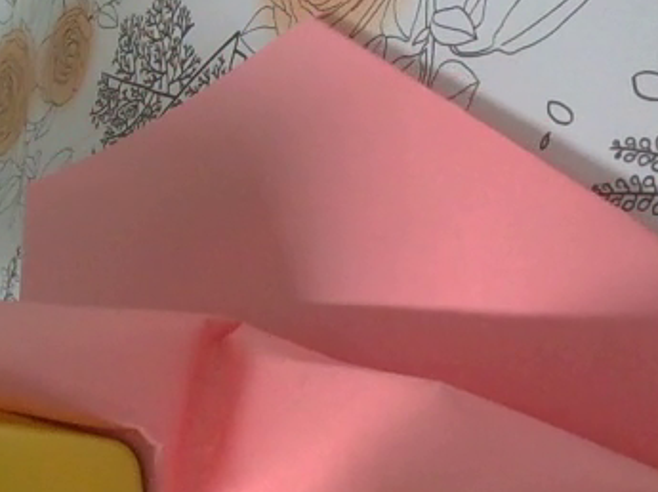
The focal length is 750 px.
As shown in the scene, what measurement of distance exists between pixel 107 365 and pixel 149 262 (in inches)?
2.41

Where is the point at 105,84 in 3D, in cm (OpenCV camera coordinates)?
(-5.3, -3.9, 19.2)

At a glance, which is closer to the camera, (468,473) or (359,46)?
(468,473)

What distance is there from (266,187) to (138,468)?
0.180ft

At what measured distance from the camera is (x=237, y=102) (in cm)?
14.2

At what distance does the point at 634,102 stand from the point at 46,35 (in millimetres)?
184

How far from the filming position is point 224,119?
14.4 centimetres

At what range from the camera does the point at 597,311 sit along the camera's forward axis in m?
0.085

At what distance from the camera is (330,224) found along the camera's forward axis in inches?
4.73

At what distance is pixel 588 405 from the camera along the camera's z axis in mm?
84

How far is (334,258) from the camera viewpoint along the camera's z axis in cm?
11.9

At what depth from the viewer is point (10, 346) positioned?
9.1 centimetres

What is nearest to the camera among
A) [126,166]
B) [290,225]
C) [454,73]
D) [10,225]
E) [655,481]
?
[655,481]

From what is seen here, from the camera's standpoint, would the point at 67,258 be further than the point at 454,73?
Yes

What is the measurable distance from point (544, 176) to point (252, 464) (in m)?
0.055

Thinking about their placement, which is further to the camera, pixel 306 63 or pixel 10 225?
pixel 10 225

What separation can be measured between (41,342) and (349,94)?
2.30 inches

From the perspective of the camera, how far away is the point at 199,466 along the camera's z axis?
105mm

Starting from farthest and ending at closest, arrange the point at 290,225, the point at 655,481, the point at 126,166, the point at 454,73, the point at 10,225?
1. the point at 10,225
2. the point at 126,166
3. the point at 290,225
4. the point at 454,73
5. the point at 655,481

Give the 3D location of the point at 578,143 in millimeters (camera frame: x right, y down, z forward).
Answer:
(31, -13, 90)

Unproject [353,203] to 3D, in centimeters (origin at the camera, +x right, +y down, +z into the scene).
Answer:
(0.4, -0.7, 11.7)

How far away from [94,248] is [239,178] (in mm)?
50

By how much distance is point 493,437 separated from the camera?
3.33 inches
